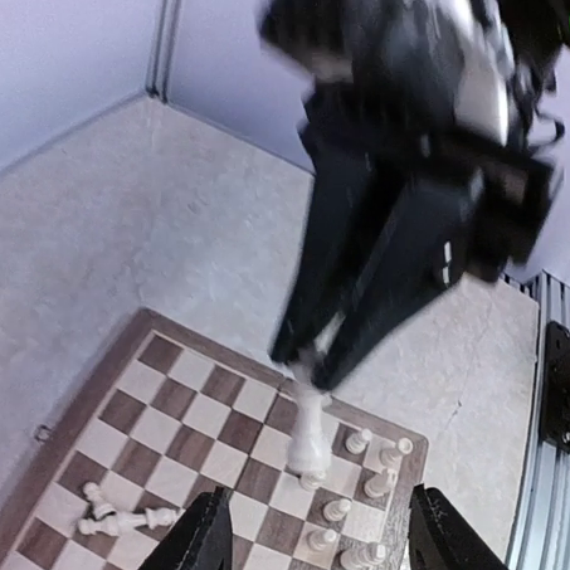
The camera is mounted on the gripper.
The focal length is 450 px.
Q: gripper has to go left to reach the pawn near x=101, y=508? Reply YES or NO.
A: YES
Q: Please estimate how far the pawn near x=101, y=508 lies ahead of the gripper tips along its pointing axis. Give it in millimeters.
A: 100 mm from the fingertips.
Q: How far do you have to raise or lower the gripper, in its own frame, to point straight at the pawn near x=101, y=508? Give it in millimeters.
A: Nudge it 156 mm down.
